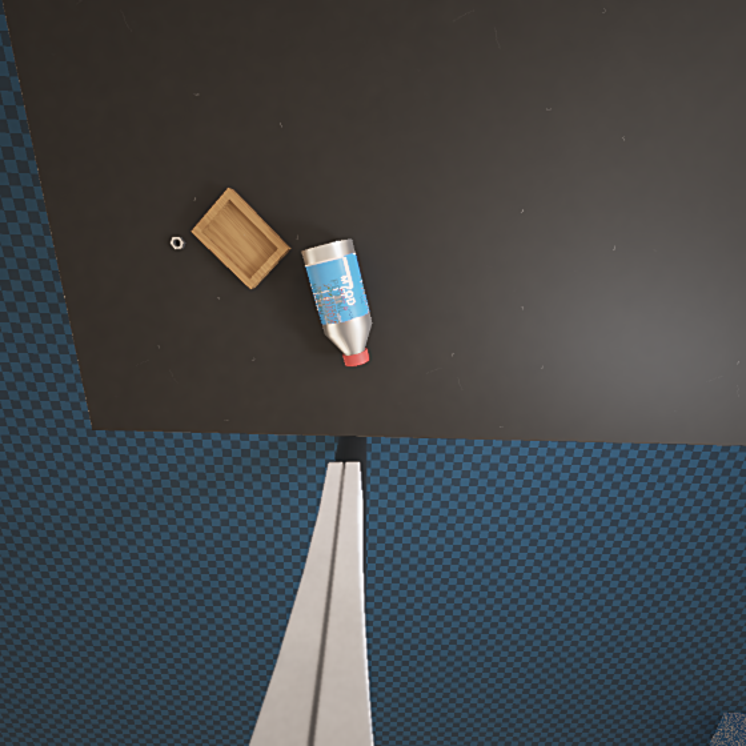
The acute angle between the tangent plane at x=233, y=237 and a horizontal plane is 0 deg.
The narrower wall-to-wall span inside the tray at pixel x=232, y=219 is 2 inches.
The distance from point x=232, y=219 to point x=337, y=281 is 6 inches.
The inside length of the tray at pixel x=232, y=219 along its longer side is 3 inches.
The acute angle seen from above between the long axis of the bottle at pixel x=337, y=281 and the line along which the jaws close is 78 deg.
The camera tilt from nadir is 18 deg.
